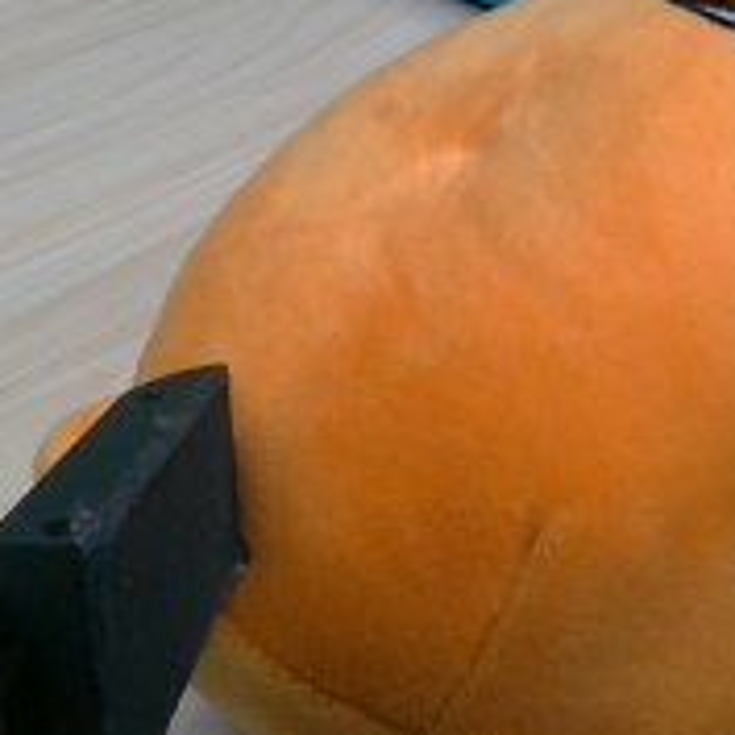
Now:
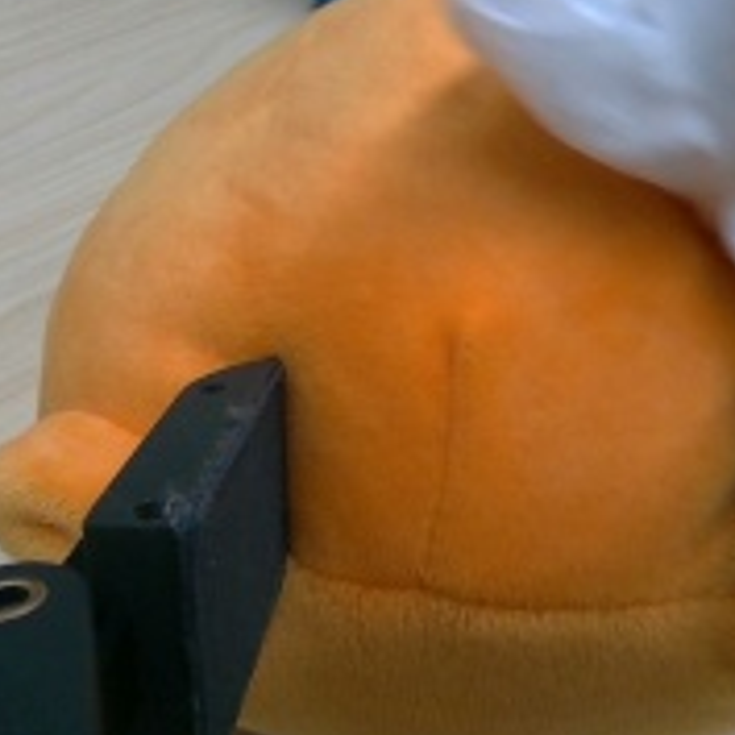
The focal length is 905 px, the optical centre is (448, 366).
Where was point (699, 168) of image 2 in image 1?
moved
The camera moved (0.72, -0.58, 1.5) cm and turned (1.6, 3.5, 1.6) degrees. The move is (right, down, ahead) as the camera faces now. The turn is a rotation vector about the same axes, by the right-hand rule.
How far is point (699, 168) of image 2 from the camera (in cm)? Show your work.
Match in image 1: it moved, so can't triangulate
Estimated depth ≈ 9.5 cm
